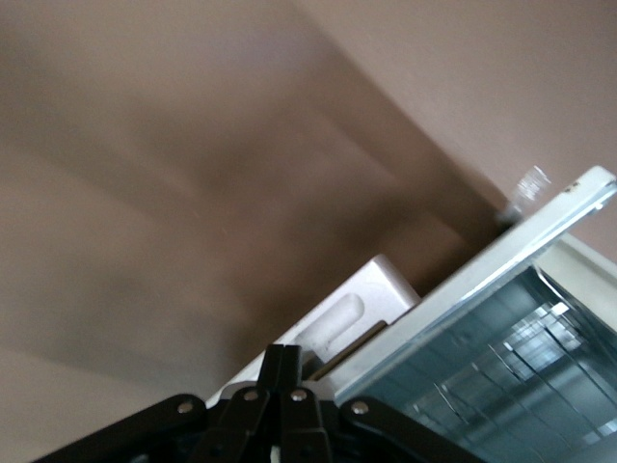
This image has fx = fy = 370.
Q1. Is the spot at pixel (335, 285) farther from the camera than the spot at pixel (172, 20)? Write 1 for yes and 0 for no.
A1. 1

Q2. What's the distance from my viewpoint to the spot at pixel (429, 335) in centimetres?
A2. 15.3 centimetres

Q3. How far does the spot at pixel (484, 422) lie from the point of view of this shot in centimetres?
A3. 27.9 centimetres

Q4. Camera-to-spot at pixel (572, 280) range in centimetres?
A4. 22.6 centimetres

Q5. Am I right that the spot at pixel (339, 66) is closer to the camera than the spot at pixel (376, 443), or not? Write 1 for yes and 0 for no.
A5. 0

